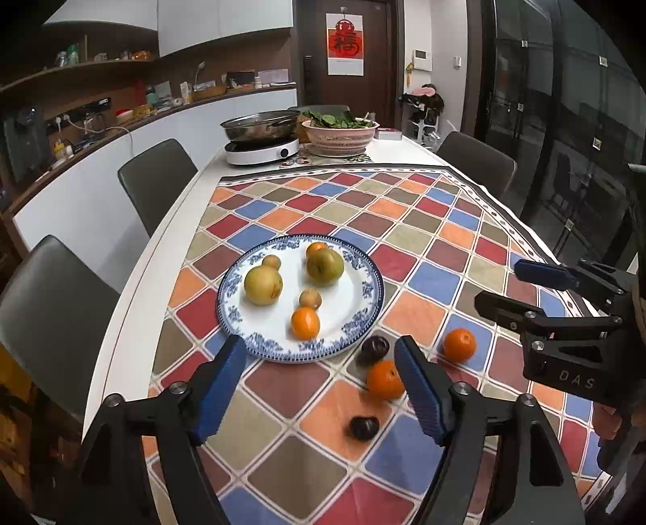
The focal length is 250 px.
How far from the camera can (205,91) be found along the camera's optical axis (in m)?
1.437

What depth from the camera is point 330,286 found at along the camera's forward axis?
12.93 inches

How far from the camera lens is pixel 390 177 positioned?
0.621 metres

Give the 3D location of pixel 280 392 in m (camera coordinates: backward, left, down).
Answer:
(-0.225, 0.043, 0.131)

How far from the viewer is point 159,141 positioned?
112.6 centimetres

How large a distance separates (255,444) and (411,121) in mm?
2351

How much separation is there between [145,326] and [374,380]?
1.023 feet

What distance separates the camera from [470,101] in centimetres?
132.2

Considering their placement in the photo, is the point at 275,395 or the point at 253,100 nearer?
the point at 275,395

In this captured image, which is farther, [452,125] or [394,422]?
[452,125]

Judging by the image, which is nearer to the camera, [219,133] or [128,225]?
[128,225]

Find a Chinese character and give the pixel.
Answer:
(345, 42)

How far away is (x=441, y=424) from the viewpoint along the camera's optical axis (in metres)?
0.061

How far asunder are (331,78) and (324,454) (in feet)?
8.096

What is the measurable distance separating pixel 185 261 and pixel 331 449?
364 mm

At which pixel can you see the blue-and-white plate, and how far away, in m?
(365,291), 0.312 m

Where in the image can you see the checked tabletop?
(424, 226)

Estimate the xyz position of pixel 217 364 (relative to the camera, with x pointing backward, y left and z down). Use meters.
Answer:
(-0.092, 0.045, 0.042)

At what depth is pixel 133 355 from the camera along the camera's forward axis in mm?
245

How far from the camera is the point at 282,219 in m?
0.465
